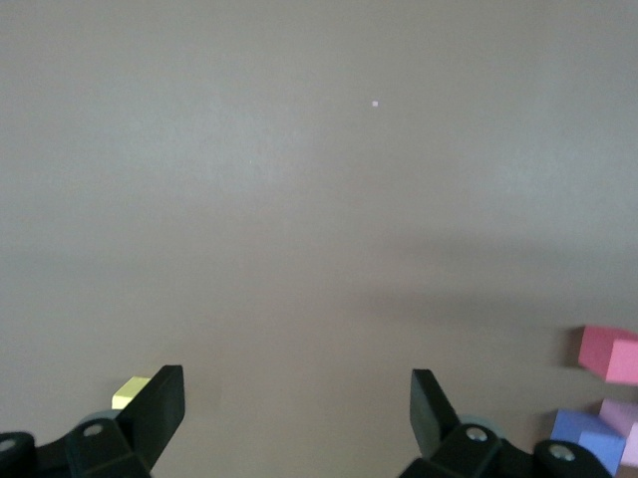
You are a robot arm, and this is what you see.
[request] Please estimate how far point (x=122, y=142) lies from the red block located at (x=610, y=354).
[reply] 75.0 cm
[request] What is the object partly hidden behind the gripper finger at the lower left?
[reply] It is a yellow block.
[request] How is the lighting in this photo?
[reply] The lighting is soft and rather dim, with faint reflections on the surface.
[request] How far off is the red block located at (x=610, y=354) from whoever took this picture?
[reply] 51.7 cm
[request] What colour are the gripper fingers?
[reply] Black
